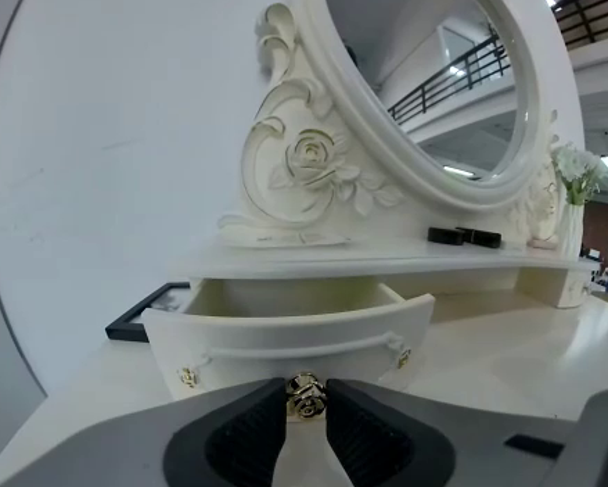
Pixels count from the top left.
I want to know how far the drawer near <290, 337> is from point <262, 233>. 6.8 inches
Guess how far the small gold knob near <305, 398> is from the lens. 3.5 inches
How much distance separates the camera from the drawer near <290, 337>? 3.8 inches
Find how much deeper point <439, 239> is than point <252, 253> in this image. 3.4 inches
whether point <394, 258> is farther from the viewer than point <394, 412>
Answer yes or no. Yes
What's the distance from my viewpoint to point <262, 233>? 10.0 inches
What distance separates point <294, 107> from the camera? 9.6 inches
